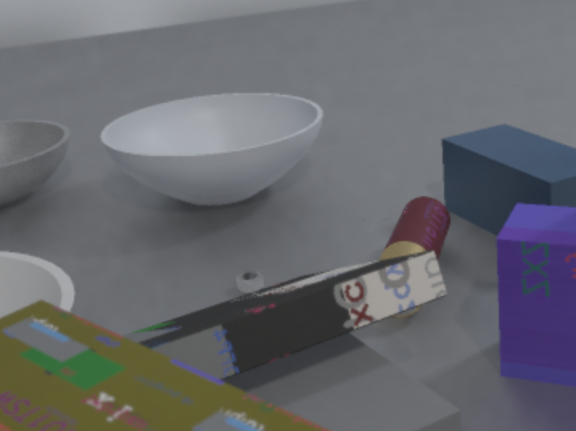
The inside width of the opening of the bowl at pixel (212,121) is 0.107m.
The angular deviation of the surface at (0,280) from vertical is 29 deg.
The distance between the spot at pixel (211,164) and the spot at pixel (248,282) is 0.075m.
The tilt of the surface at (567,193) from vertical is 0 deg.
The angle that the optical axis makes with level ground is 21 deg.
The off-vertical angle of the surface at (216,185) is 45 deg.
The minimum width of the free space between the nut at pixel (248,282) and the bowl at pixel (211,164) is 0.065m.
